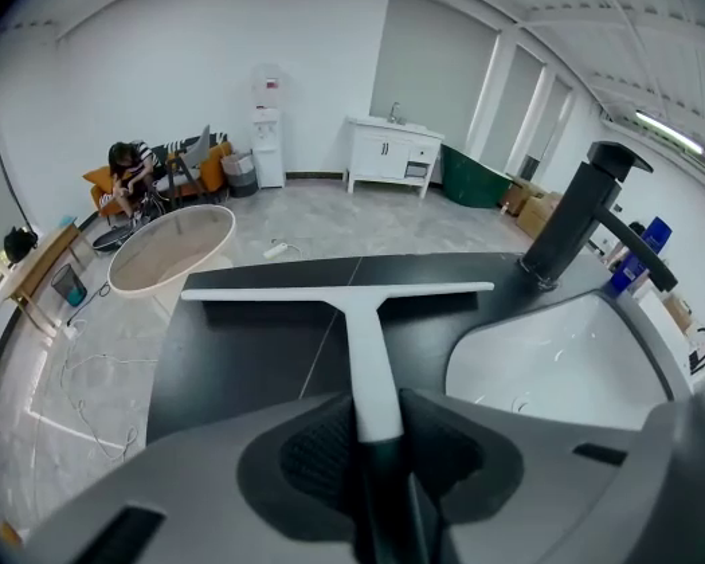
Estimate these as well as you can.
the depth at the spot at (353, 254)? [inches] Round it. 56 in
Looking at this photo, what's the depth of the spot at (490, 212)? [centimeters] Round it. 238 cm
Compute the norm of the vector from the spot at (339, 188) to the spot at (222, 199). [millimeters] 1265 mm
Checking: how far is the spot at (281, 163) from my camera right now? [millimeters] 1976 mm
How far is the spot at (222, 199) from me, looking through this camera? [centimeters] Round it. 188 cm
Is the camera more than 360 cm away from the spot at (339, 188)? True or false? false
